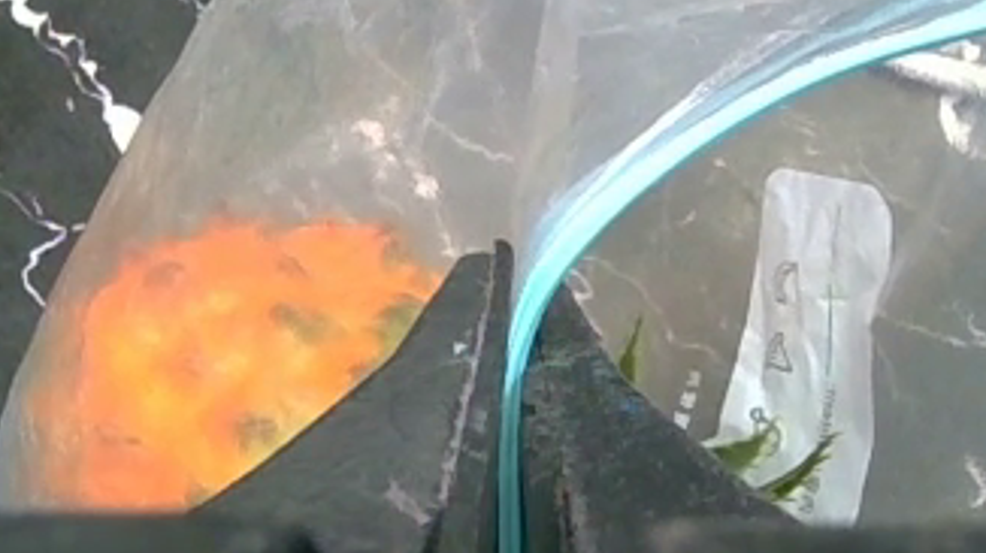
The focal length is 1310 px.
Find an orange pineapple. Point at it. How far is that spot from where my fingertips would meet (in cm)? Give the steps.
Where the fingertips would meet: pixel (512, 298), depth ≈ 14.9 cm
Orange pineapple: pixel (237, 324), depth ≈ 33.7 cm
Forward = object depth − fingertip depth = 33.7 − 14.9 = 18.8 cm
Right of the fingertips ≈ -7.3 cm
Down from the fingertips ≈ 3.1 cm
Distance = √(forward² + right² + down²) = √(18.8² + (-7.3)² + 3.1²) = 20.4 cm
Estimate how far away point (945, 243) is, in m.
0.344
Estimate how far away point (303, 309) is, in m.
0.339
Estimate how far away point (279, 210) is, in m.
0.359
